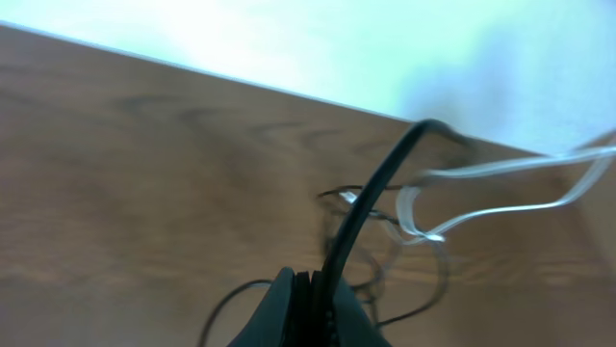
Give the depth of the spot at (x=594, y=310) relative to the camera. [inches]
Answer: About 26 in.
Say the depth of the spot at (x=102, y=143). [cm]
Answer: Depth: 43 cm.
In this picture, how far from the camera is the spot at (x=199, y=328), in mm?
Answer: I'd estimate 374 mm.
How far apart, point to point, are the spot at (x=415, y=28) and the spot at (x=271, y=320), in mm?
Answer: They're about 529 mm apart.
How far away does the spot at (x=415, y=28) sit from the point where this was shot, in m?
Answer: Depth: 0.49 m.
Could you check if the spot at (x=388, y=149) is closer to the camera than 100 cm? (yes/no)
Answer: yes
